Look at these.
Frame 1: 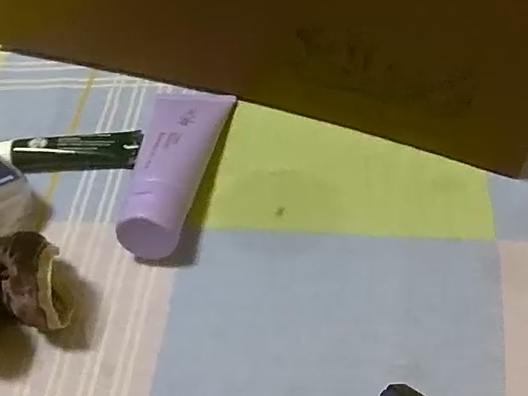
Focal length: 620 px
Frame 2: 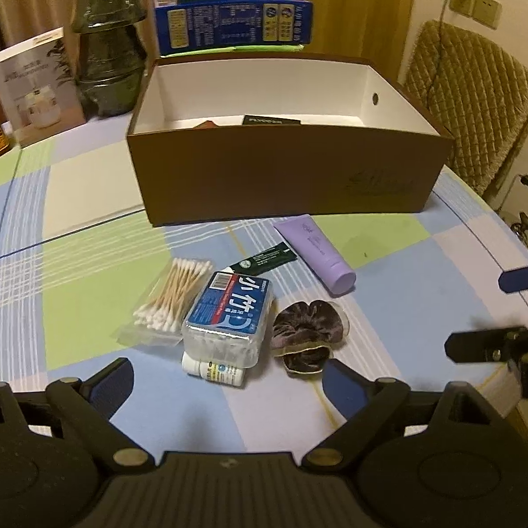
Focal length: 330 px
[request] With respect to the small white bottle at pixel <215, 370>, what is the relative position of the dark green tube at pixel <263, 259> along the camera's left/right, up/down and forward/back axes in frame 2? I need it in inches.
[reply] 1.7 inches to the right, 3.4 inches up, 3.0 inches forward
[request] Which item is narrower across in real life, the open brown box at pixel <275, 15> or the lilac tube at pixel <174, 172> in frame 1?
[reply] the lilac tube
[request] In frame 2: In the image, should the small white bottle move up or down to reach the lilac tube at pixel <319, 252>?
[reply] up
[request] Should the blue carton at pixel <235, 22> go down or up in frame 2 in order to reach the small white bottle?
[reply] down
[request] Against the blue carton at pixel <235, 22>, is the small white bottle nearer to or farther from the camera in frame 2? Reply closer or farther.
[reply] closer
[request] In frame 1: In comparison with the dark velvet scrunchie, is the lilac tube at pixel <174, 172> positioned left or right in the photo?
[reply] right
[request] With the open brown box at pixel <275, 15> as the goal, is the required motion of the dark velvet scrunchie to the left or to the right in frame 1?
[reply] right
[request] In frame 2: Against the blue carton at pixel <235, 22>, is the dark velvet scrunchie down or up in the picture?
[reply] down
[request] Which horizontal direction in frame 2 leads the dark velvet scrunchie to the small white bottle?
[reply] left
